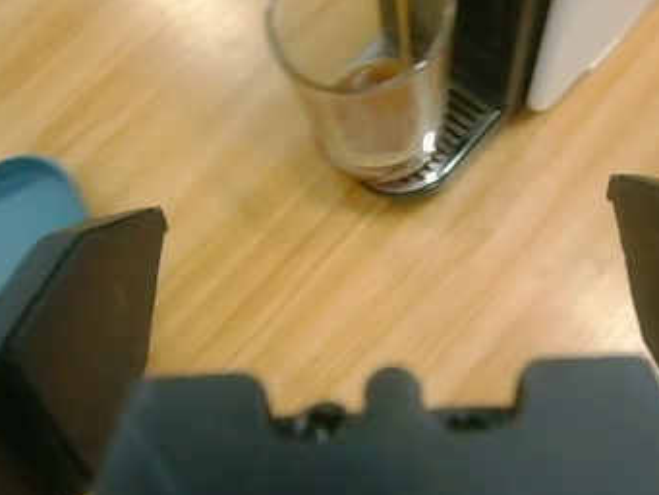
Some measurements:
Measure point column 329, row 31 to point column 406, row 221, straight line. Use metres. Round it. Digits only.
0.10
Judge whether point column 406, row 221 lies more than 0.5 meters away from the camera.
no
Depth to point column 24, row 173, please. Use metres. Round it. Digits only.
0.35
From where this photo was taken, how far away is point column 329, row 31? Use metres. Round it. Digits only.
0.27
What's the z-distance of point column 116, row 240 from the camera? Use metres. Round it. Digits only.
0.11
Point column 47, row 205 and point column 126, row 283: which of them is farther from the lens?
point column 47, row 205
